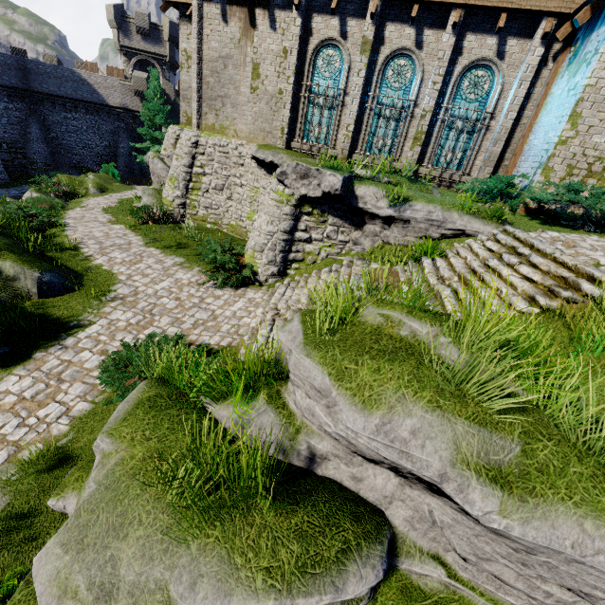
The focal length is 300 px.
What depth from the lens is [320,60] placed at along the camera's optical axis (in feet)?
42.7

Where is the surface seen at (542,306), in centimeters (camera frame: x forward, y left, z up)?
(578, -458, -8)

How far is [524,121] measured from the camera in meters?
11.9

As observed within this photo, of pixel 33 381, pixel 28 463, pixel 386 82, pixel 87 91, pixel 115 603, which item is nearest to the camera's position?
pixel 115 603

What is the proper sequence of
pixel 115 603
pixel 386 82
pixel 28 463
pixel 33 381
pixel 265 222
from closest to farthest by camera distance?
pixel 115 603 < pixel 28 463 < pixel 33 381 < pixel 265 222 < pixel 386 82

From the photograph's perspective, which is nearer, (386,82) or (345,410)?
(345,410)

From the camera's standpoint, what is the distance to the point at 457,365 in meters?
2.86

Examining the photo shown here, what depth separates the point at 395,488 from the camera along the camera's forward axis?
329 cm

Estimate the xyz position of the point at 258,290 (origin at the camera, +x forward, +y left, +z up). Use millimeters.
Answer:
(10640, 1548, 415)

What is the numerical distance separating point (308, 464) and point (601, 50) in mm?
13231

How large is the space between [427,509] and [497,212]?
959 cm

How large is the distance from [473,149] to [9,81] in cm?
4112

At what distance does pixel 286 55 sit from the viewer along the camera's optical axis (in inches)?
520

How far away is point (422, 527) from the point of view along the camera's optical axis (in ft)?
10.5

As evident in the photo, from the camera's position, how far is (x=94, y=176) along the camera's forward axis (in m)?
24.1

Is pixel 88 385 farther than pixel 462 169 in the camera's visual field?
No

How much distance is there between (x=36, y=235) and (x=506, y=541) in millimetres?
15775

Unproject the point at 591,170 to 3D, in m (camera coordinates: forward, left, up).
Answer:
(9.60, -9.14, 4.19)

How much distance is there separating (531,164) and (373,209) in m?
6.14

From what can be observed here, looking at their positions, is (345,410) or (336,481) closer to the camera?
(345,410)

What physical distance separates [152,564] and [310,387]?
2031mm

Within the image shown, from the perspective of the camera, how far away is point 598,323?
4.87 m

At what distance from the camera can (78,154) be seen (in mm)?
33840
